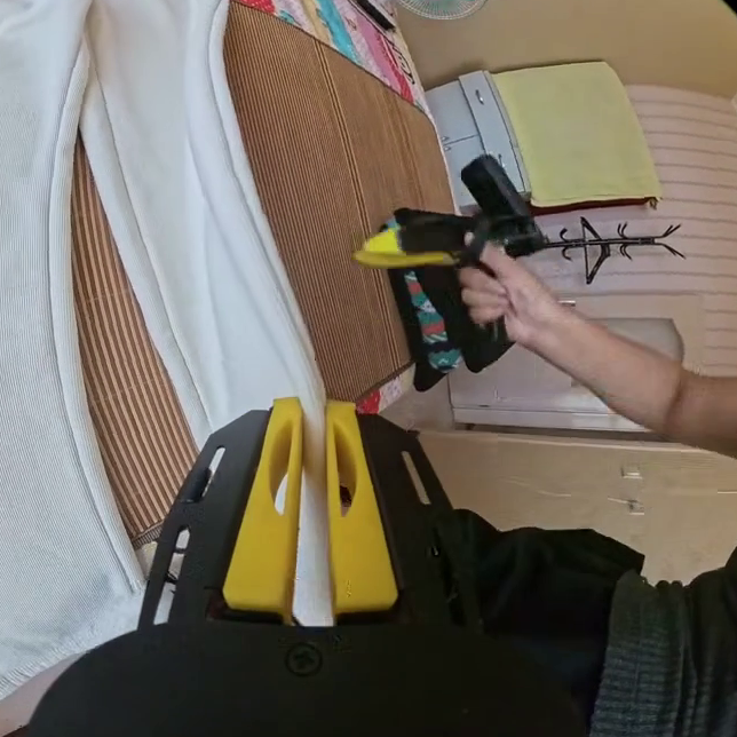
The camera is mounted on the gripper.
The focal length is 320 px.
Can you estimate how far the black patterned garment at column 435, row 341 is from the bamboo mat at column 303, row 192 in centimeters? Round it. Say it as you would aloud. Thirty-nine centimetres.
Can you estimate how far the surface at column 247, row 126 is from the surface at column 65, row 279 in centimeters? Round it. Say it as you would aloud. Thirty-three centimetres.
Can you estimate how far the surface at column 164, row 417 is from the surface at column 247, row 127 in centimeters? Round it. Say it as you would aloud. Forty centimetres.
